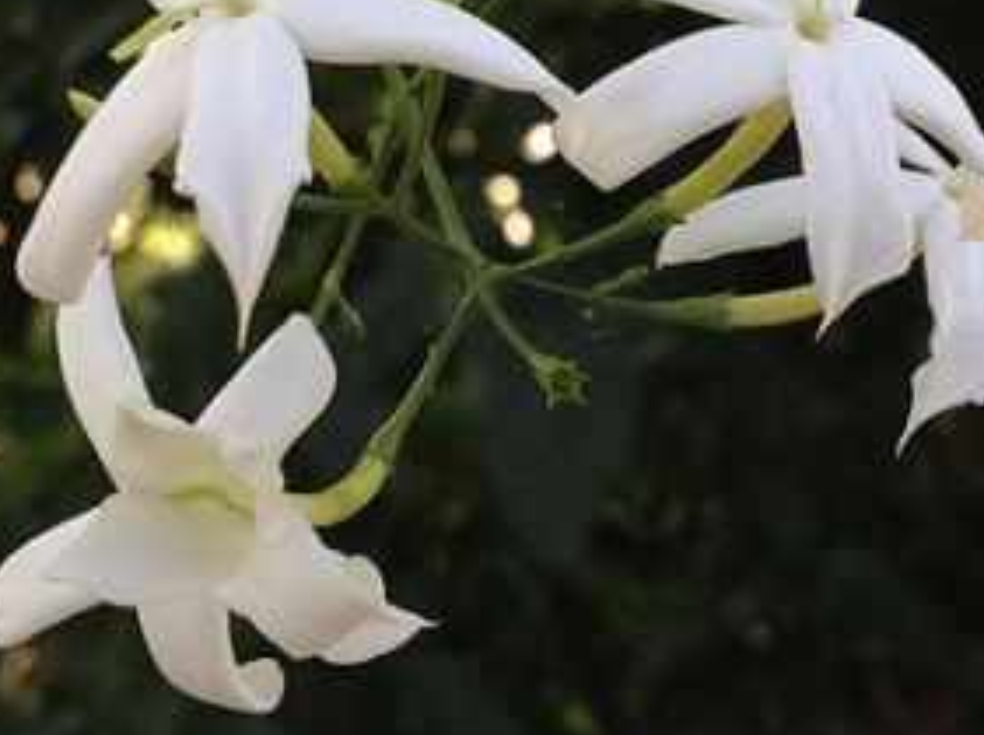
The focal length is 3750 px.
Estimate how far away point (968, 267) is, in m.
0.265
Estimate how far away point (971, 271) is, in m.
0.265
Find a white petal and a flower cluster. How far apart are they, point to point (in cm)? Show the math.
White petal: pixel (246, 145), depth ≈ 23.5 cm
Flower cluster: pixel (614, 127), depth ≈ 25.4 cm
Gap across the image ≈ 2.4 cm
Depth gap = 25.4 - 23.5 = 1.9 cm
Straight-line distance = √(gap across the image² + depth gap²) = √(2.4² + 1.9²) = 3.1 cm
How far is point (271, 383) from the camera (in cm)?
25.2
